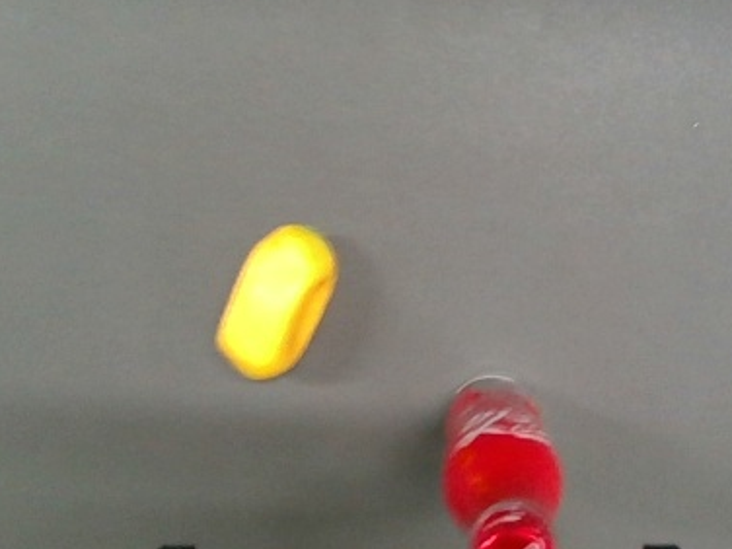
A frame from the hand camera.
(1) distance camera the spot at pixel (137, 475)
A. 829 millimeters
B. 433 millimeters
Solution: B.
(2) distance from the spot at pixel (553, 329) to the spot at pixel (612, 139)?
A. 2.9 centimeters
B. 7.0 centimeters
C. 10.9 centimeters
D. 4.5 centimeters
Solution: C.
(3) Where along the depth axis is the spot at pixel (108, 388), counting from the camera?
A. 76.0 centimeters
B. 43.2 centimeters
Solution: B.
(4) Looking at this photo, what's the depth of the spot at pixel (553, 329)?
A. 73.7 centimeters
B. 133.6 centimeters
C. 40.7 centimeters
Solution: C.
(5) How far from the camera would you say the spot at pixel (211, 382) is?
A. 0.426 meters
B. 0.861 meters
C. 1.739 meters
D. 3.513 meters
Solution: A.
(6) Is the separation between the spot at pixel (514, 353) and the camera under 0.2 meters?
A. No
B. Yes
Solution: A.
